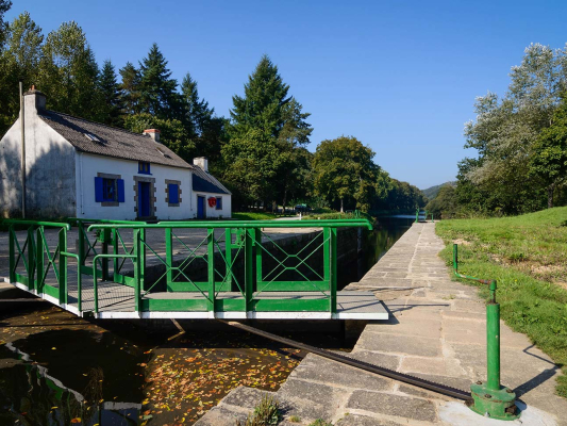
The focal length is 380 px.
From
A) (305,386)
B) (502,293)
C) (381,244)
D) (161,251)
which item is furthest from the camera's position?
(381,244)

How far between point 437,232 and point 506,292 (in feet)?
46.2

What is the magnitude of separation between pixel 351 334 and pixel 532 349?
2276mm

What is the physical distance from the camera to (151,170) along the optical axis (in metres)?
22.4

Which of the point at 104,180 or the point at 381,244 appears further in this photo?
the point at 381,244

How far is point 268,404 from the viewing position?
110 inches

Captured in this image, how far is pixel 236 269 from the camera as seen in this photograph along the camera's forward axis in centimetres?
1159

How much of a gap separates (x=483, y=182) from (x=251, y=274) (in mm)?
26886

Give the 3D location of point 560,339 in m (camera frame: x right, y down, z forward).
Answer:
(2.88, 1.31, 3.90)

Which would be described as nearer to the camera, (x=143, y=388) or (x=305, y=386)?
(x=305, y=386)

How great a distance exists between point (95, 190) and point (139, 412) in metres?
17.0

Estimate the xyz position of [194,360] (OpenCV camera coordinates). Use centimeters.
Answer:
(-118, 194, 506)

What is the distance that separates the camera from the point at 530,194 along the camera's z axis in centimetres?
3188

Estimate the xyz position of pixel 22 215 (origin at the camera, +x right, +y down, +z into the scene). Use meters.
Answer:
(-12.38, 0.13, 18.48)

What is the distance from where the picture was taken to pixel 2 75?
80.5 feet

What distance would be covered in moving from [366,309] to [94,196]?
56.2ft

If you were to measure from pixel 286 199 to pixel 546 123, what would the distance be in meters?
22.8

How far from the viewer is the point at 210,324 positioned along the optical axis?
6198mm

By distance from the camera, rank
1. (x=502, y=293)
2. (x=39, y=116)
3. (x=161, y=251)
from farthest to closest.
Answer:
(x=39, y=116), (x=161, y=251), (x=502, y=293)

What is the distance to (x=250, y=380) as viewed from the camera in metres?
4.41

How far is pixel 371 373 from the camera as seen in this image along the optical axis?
350 cm

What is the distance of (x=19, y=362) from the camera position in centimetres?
489
